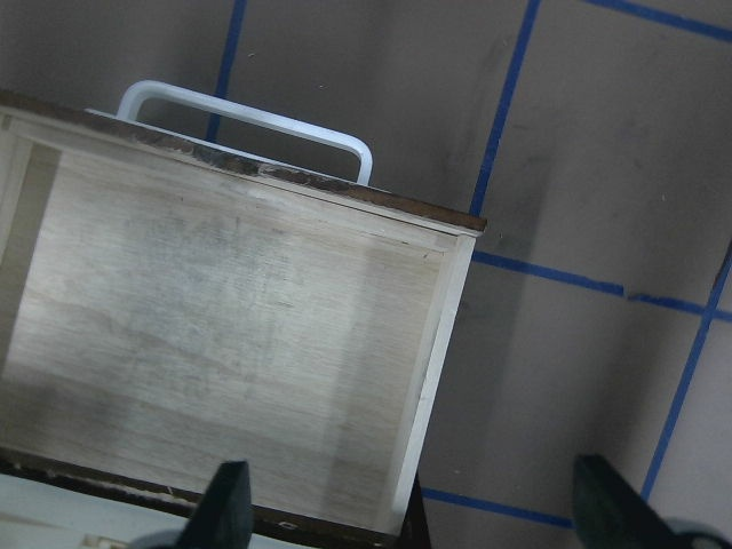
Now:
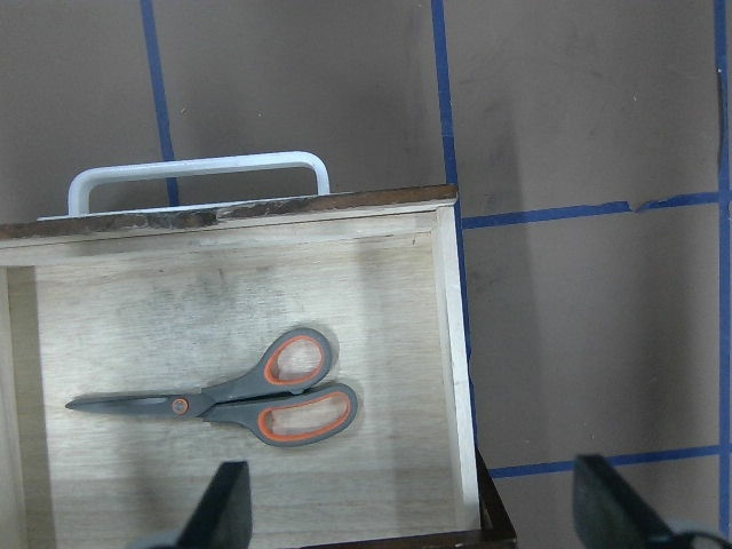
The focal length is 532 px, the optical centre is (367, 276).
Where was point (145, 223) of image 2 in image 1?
[190, 152]
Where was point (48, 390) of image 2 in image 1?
[34, 274]
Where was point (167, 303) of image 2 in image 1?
[176, 232]
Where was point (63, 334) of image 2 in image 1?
[67, 225]
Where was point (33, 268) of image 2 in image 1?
[60, 152]
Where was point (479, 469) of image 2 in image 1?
[415, 482]
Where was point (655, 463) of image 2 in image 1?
[563, 531]
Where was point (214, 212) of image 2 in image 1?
[257, 164]
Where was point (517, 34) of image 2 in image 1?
[581, 100]
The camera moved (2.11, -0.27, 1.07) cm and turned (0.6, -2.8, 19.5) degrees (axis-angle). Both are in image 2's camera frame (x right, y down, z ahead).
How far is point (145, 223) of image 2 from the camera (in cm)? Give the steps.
In image 1: (190, 152)
Lens distortion: small
Without the rotation = (190, 152) rotated by (-0.6, 2.8, -19.5) degrees = (189, 220)
Disparity in x = 189 - 145 = 44 px
Pixels from centre = 189 - 367 = -178 px
Depth = (focal length * move right - pixels from centre * move ahead) / disparity = (532 * 2.11 - (-178) * 1.07) / 44 = (1122.52 - (-190.46)) / 44 = 1312.98 / 44 = 29.8 cm
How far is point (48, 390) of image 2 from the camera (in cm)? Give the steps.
In image 1: (34, 274)
Lens distortion: small
Without the rotation = (34, 274) rotated by (-0.6, 2.8, -19.5) degrees = (87, 383)
Disparity in x = 87 - 48 = 39 px
Pixels from centre = 87 - 367 = -280 px
Depth = (focal length * move right - pixels from centre * move ahead) / disparity = (532 * 2.11 - (-280) * 1.07) / 39 = (1122.52 - (-299.6)) / 39 = 1422.12 / 39 = 36.5 cm
